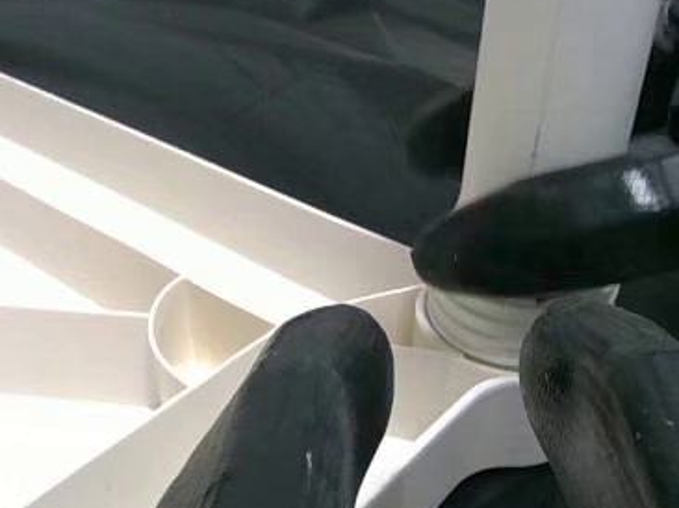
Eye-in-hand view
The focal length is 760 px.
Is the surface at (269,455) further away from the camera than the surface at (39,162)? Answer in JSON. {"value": false}
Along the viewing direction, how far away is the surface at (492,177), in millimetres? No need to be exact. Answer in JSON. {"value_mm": 167}
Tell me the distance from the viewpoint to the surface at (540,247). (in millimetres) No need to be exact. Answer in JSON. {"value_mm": 149}
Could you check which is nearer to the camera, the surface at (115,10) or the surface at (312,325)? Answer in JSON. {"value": "surface at (312,325)"}
